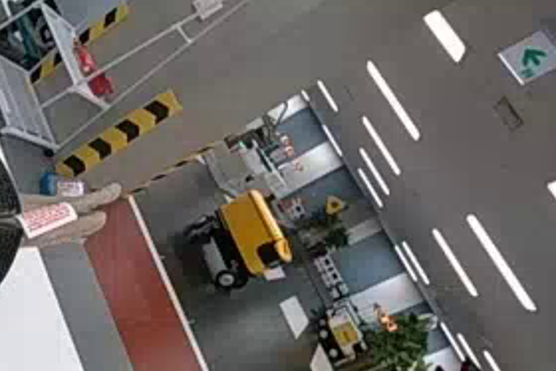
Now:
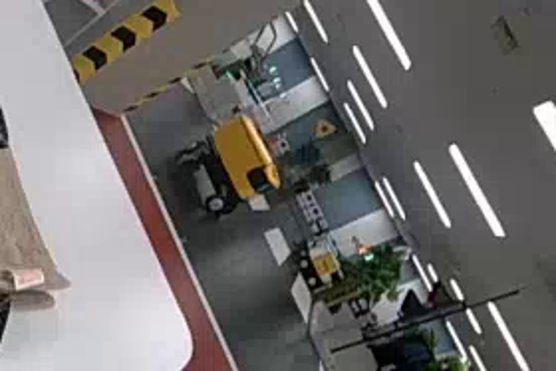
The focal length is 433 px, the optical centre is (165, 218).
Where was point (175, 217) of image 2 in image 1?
[182, 296]
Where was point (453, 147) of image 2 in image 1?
[472, 218]
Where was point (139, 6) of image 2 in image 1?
[144, 101]
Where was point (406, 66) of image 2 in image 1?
[415, 137]
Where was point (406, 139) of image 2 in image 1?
[422, 206]
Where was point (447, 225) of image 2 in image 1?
[474, 294]
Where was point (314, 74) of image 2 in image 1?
[327, 139]
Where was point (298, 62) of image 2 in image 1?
[311, 129]
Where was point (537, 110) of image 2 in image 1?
[552, 186]
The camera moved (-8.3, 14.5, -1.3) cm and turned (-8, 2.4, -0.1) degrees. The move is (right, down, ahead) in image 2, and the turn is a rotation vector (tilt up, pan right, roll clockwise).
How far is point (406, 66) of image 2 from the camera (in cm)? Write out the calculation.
Same point in image 1: (415, 137)
Lens distortion: small
Without the rotation = (415, 137) rotated by (8, -2.4, 0.1) degrees = (400, 75)
Disparity in y = 75 − 66 = 9 px, too small to triangulate
Depth by eye ≈ 576.2 cm
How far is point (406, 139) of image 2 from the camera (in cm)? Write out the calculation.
Same point in image 1: (422, 206)
Lens distortion: small
Without the rotation = (422, 206) rotated by (8, -2.4, 0.1) degrees = (401, 146)
Disparity in y = 146 − 139 = 7 px, too small to triangulate
Depth by eye ≈ 764.6 cm
